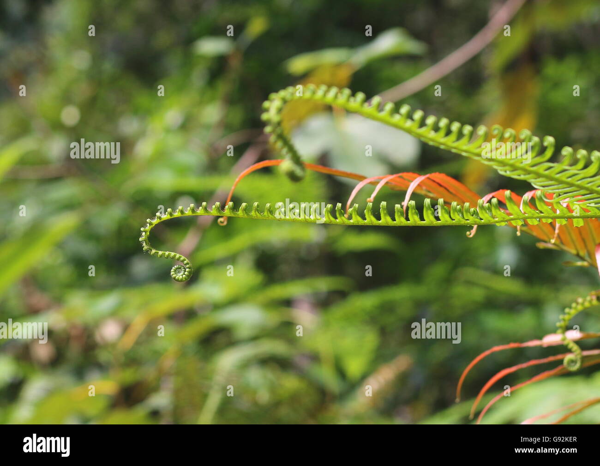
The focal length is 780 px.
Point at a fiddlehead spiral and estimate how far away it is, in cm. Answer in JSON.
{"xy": [147, 247], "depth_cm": 27.8}
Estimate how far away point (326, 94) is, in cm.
27.8
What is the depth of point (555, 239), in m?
0.294
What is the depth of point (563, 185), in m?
0.271
